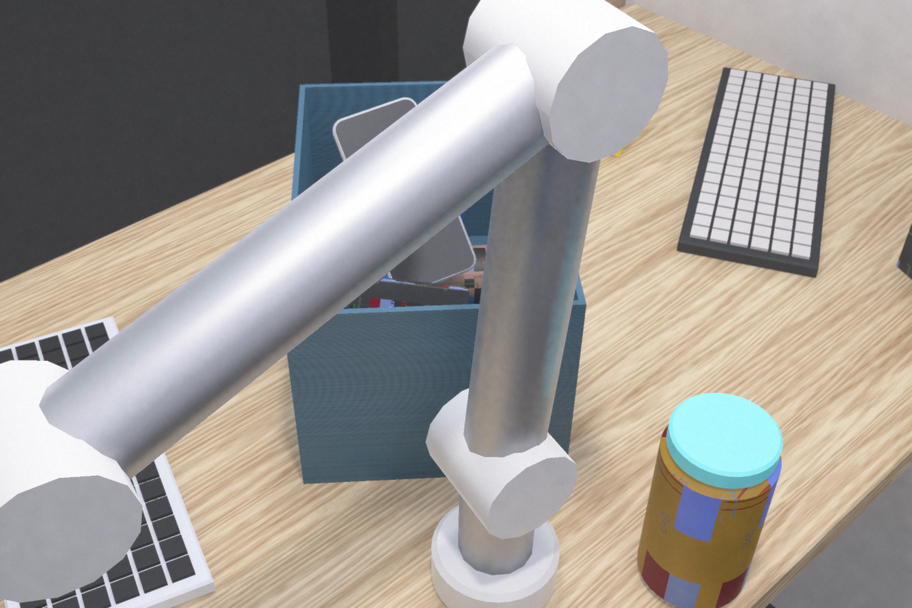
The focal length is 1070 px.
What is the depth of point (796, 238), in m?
1.018
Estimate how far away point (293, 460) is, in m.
0.826
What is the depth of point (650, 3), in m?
1.412
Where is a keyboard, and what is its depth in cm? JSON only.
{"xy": [762, 174], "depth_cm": 110.5}
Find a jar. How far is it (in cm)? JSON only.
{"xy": [709, 500], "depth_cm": 64.9}
